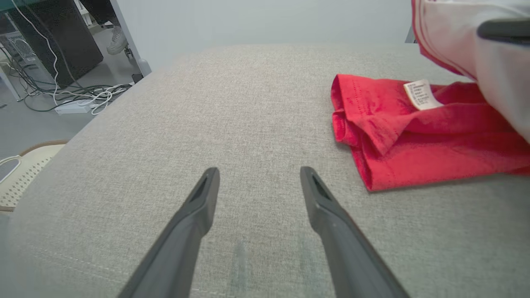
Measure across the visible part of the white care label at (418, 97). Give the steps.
Real size ≈ 2.1 cm
Edge pixels: (411, 102), (431, 90)
Size in the image = √((431 − 411)² + (102 − 90)²) = 23 px
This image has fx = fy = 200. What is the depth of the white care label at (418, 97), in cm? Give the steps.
Distance from the camera = focal length × real size ÷ size in the image = 200 × 2.1 ÷ 23 = 18.3 cm
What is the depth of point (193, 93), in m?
0.284
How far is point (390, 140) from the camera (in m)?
0.154
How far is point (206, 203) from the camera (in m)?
0.081
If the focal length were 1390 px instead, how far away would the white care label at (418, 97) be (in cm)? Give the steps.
Distance from the camera = focal length × real size ÷ size in the image = 1390 × 2.1 ÷ 23 = 126.9 cm
